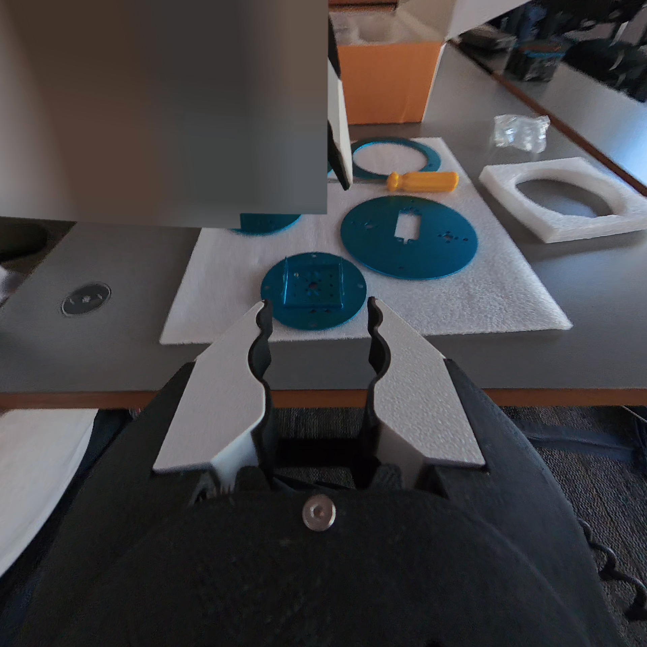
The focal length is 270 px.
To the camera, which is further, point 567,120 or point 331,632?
point 567,120

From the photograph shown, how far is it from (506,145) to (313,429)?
0.774 m

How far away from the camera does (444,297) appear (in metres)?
0.203

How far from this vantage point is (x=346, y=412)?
85.5 centimetres

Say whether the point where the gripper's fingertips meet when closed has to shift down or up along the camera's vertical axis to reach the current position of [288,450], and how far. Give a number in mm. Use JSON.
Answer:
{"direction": "down", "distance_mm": 374}

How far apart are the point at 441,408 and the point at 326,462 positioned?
2.531 feet

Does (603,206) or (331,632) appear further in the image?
(603,206)

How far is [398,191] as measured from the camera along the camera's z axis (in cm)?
29.0

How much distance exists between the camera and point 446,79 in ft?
1.734

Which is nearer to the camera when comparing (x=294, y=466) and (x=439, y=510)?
(x=439, y=510)

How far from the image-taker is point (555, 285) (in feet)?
0.695

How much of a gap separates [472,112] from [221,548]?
0.585m

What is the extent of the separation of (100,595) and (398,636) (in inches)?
1.74

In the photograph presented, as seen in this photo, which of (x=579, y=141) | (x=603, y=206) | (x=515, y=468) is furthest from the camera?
(x=579, y=141)

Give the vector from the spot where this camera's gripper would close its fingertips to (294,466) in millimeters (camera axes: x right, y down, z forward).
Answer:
(-78, 410, 600)

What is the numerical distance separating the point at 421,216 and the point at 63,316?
312 millimetres

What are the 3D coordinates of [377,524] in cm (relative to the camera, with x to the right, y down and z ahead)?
(1.0, 3.6, 4.9)

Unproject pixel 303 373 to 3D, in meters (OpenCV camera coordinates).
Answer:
(-0.013, 0.032, 0.172)

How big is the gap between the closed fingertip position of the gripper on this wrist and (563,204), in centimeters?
29.4

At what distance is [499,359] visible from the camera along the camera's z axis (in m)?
0.175

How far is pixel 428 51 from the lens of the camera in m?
0.342

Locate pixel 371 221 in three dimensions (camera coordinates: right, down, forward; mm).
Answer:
(46, -97, 258)

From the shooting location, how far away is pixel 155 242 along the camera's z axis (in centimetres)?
25.3

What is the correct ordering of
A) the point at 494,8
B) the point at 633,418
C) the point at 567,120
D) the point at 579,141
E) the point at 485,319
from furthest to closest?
the point at 633,418
the point at 567,120
the point at 579,141
the point at 494,8
the point at 485,319

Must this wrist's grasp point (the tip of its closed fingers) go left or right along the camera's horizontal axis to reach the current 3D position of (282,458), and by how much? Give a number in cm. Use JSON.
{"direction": "left", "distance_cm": 11.3}

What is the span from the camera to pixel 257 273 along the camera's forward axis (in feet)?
0.730

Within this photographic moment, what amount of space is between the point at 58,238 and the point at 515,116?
0.737 metres
